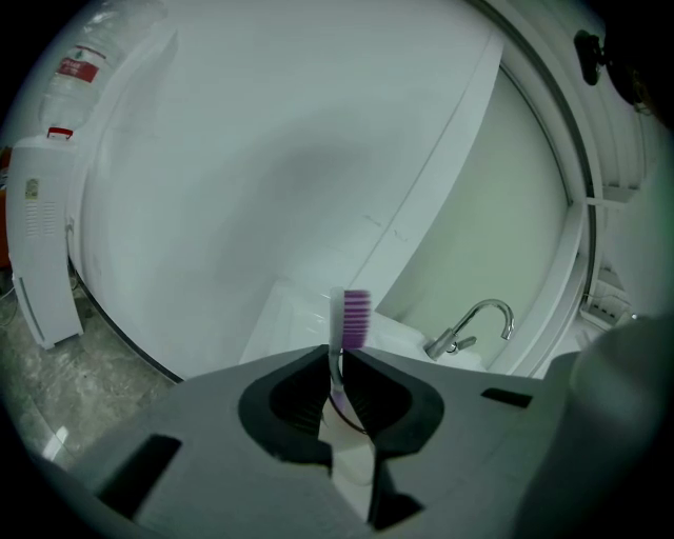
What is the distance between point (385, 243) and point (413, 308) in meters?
0.382

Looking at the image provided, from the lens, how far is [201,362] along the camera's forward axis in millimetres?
414

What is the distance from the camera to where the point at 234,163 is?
270mm

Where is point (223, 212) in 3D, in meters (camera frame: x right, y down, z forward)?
(-0.251, -0.126, 0.297)

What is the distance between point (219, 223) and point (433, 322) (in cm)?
84.6

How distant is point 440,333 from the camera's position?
657 mm

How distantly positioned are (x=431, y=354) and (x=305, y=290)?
0.432 meters

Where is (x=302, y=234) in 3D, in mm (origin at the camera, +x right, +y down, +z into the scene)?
(-73, -74, 329)

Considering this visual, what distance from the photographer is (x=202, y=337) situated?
38.3 centimetres

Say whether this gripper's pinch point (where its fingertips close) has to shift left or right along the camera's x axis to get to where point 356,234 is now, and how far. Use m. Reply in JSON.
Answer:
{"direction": "right", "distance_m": 0.034}

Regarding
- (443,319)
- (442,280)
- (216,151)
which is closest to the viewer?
(216,151)

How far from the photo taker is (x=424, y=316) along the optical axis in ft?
2.014

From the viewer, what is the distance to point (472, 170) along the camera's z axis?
0.459m

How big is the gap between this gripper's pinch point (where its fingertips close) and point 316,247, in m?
0.256

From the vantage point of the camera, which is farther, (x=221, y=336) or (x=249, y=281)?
(x=221, y=336)

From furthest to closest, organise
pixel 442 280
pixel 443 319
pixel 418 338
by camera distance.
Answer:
pixel 443 319, pixel 442 280, pixel 418 338

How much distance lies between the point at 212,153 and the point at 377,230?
0.420 meters

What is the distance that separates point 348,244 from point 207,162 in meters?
0.378

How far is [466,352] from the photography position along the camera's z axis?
1.886 ft

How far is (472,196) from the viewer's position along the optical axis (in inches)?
19.28

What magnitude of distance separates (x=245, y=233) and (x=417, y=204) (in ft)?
1.292

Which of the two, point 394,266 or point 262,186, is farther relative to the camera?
point 394,266

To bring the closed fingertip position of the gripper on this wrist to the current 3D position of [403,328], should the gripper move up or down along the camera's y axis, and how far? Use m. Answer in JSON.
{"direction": "down", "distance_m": 0.129}

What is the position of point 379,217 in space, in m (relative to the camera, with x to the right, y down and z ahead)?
(0.094, -0.113, 0.334)

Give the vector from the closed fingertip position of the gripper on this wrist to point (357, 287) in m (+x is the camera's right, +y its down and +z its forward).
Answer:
(0.041, -0.007, 0.267)

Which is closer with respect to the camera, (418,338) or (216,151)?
(216,151)

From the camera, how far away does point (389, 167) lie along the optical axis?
0.303 metres
